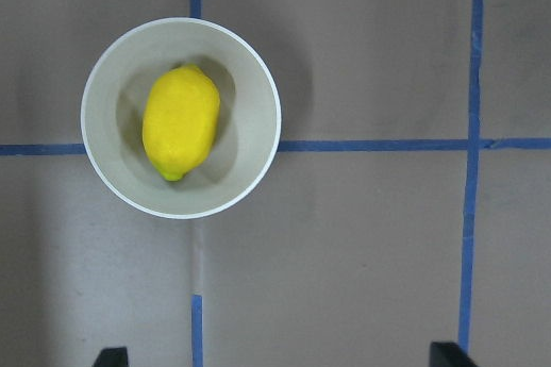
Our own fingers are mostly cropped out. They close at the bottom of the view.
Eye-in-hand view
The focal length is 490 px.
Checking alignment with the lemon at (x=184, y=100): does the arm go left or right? Left
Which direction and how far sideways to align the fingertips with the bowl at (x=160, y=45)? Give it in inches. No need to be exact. 3 inches left
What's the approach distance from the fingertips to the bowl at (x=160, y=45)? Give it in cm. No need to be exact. 25 centimeters
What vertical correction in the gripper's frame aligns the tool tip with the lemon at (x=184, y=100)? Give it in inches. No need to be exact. 4 inches up
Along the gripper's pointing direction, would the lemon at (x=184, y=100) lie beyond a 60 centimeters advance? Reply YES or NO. NO
